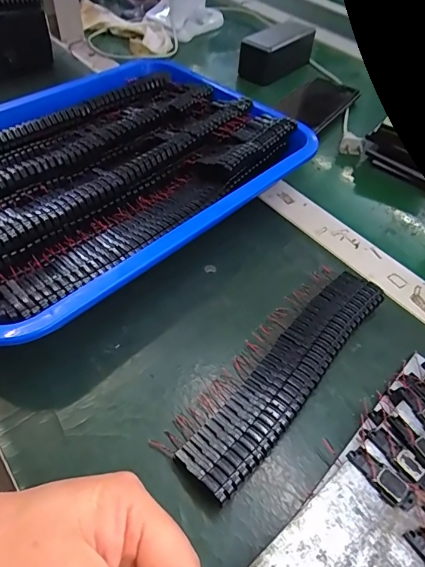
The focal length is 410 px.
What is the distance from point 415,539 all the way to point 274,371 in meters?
0.116

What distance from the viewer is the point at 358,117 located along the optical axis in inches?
21.93

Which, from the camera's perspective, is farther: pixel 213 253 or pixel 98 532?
pixel 213 253

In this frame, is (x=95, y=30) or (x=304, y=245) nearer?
(x=304, y=245)

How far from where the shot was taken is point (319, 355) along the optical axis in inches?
11.19

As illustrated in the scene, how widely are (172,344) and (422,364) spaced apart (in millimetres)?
179

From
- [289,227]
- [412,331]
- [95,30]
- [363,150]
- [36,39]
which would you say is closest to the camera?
[412,331]

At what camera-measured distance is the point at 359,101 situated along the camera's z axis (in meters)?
0.583

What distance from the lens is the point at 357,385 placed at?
290 mm

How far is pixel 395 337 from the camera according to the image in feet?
1.040

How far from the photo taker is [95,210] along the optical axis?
13.48 inches

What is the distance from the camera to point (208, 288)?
0.337 m

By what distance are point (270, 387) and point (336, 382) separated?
54mm

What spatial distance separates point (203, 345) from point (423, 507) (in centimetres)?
16.1

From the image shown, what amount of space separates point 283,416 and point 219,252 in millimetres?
162

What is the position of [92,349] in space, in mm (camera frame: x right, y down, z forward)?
(-84, 46, 291)

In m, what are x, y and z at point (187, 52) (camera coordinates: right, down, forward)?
(-0.043, -0.399, 0.718)

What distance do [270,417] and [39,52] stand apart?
22.68 inches

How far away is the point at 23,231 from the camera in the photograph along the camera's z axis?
297 millimetres

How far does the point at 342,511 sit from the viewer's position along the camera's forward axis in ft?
0.727

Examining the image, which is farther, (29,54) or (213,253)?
(29,54)

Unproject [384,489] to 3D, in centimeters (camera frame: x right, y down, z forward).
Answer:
(9.4, 11.3, 22.8)

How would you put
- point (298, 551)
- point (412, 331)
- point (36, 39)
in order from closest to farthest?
point (298, 551)
point (412, 331)
point (36, 39)
